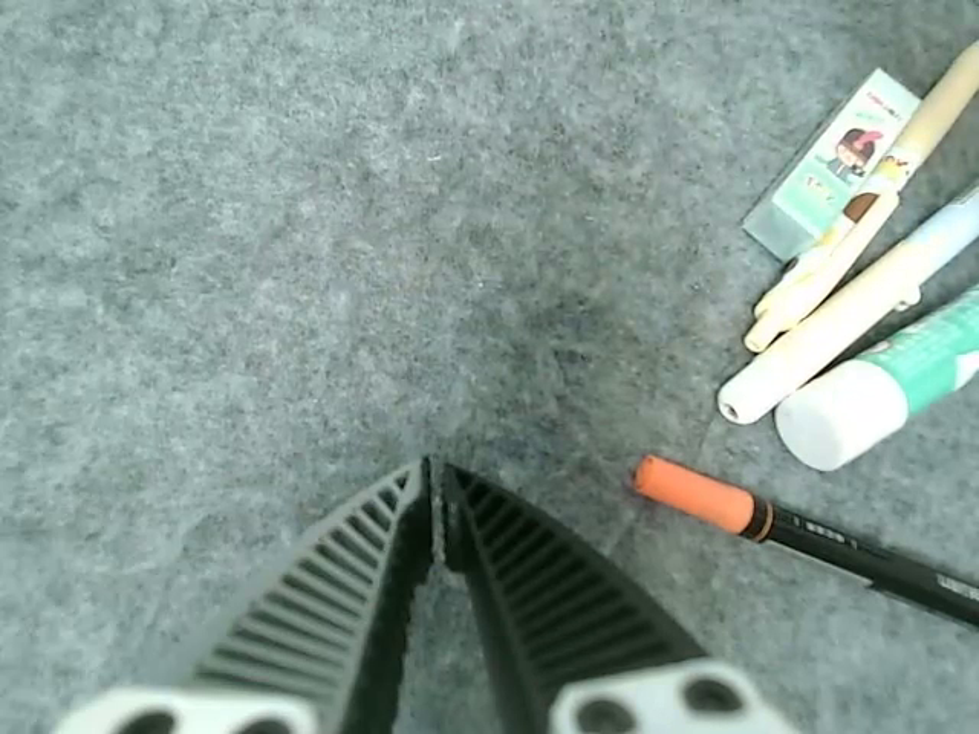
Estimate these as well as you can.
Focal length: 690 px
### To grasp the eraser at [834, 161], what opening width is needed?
Roughly 1.6 centimeters.

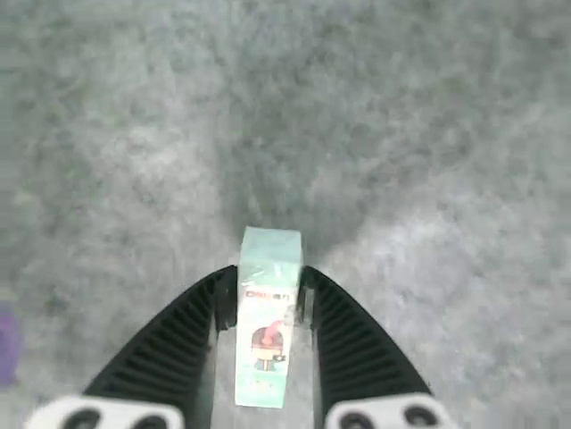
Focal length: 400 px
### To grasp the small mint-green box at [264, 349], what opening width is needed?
Roughly 1.7 centimeters.

